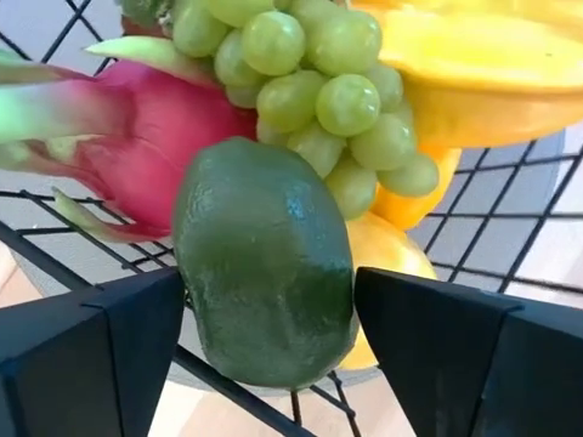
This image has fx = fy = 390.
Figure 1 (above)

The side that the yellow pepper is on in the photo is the right.
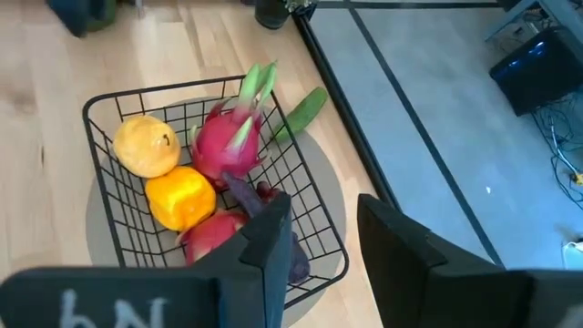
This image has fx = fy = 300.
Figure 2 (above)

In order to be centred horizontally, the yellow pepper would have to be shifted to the right.
